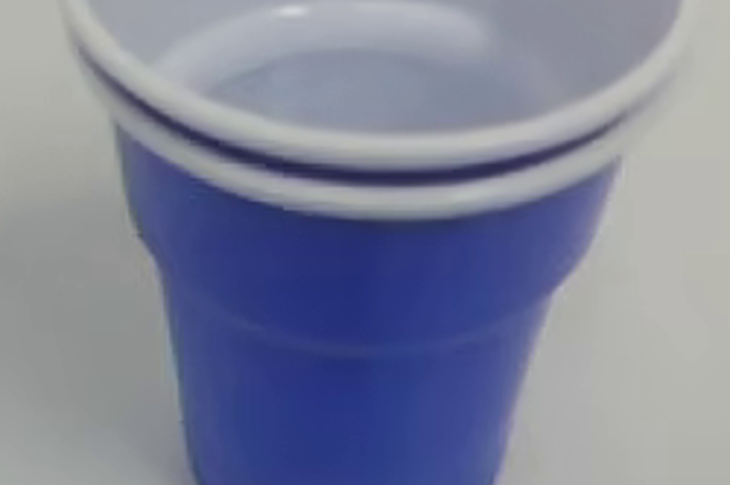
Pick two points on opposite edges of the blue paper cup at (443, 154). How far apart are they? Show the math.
Physical span ≈ 6.0 cm
Endpoints: (144, 238), (656, 96)
Apparent span = √((656 - 144)² + (238 - 96)²) = 531 px
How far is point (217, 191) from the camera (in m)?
0.151
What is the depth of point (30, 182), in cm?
26.9
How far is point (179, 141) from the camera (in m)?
0.148
